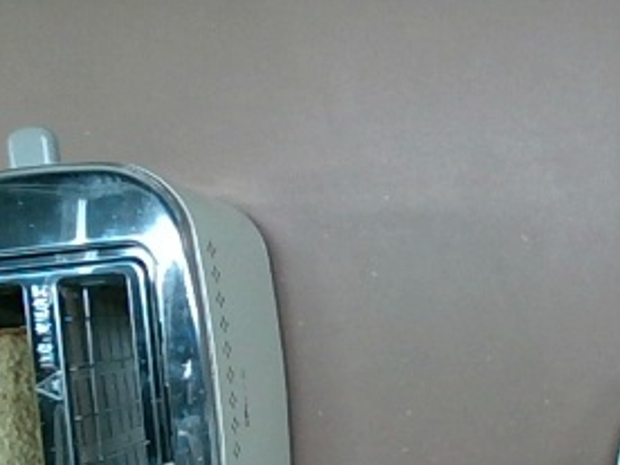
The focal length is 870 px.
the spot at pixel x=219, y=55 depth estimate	63.0 cm
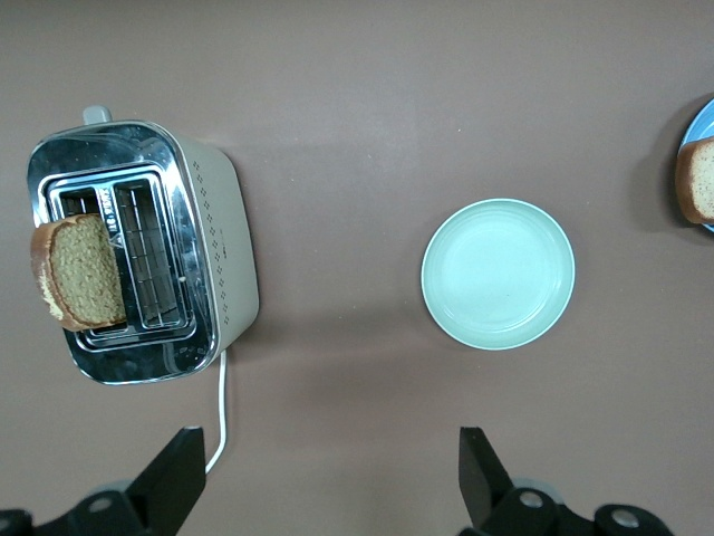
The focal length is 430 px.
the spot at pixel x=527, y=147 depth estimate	55.8 cm
